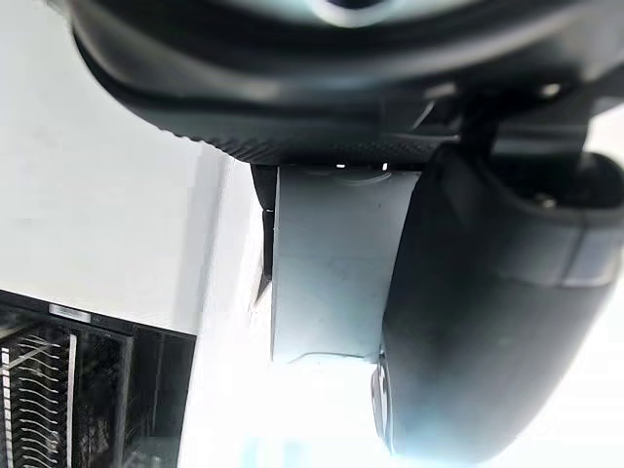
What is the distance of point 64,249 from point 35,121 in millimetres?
166

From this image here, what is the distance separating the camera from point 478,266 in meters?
0.05

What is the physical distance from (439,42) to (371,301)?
2.51 inches

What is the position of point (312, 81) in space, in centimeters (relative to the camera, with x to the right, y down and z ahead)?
(-0.2, -2.5, 4.4)

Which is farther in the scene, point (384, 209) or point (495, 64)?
point (384, 209)

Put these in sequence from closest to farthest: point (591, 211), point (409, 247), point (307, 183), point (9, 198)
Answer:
point (591, 211), point (409, 247), point (307, 183), point (9, 198)

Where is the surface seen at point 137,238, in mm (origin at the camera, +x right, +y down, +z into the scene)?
(-253, -14, 389)

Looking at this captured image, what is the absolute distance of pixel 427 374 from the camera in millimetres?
63

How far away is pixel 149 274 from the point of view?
1.313 feet

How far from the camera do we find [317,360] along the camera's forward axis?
0.298ft

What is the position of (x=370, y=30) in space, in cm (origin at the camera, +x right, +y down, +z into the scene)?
(0.6, -2.9, 3.9)

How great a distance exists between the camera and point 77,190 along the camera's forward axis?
0.38m

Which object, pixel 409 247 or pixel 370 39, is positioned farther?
pixel 409 247

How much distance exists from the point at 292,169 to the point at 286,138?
0.02 meters

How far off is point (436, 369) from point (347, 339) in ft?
0.11

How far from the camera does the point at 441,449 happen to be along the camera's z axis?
2.71 inches

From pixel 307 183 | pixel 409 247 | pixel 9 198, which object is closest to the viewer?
pixel 409 247

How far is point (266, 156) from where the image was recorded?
0.08 metres

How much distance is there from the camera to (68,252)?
0.40m

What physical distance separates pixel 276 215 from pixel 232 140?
27 mm

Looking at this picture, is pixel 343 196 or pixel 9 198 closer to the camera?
pixel 343 196

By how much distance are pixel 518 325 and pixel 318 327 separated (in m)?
0.06

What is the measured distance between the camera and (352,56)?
0.134 feet
